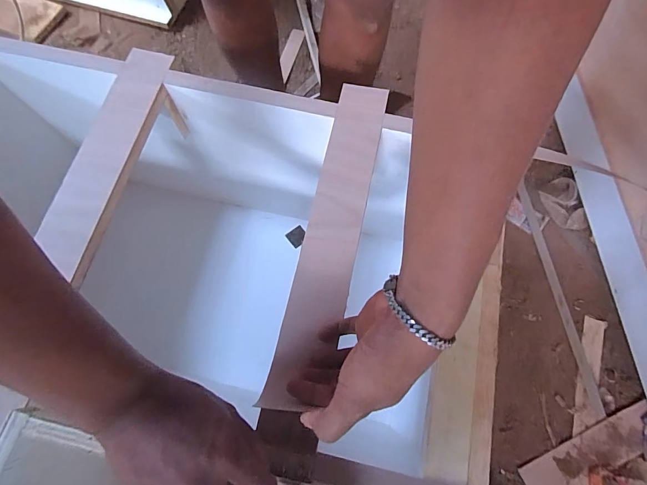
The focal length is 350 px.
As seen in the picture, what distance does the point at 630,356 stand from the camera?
0.713m

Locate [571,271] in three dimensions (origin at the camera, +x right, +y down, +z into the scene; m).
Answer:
(0.560, 0.066, 0.790)

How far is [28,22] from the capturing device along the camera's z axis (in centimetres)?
110.1

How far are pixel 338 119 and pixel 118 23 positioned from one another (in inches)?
43.08

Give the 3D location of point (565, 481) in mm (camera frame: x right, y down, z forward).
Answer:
(449, 443, 649)

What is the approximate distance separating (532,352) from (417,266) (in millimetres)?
687

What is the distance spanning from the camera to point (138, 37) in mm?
1105

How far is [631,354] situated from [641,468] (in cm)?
20.4

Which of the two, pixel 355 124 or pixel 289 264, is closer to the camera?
pixel 355 124

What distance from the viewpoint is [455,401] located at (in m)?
0.339

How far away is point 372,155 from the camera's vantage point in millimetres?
428

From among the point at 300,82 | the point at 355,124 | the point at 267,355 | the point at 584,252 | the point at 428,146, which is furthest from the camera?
the point at 300,82

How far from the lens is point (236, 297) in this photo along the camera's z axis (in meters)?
0.740

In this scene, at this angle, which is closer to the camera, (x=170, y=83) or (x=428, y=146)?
(x=428, y=146)

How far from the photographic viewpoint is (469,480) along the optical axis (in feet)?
1.043

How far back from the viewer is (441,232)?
0.205 meters

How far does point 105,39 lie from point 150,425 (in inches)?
50.83

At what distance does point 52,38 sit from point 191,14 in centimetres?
44.6

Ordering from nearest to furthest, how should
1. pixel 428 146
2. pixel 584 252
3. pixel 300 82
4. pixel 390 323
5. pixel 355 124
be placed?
1. pixel 428 146
2. pixel 390 323
3. pixel 355 124
4. pixel 584 252
5. pixel 300 82

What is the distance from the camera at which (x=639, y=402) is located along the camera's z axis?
2.246 feet

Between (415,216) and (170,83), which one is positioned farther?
(170,83)

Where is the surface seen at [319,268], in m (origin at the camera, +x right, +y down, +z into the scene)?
(-0.004, 0.028, 0.385)

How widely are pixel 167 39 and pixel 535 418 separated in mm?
1404
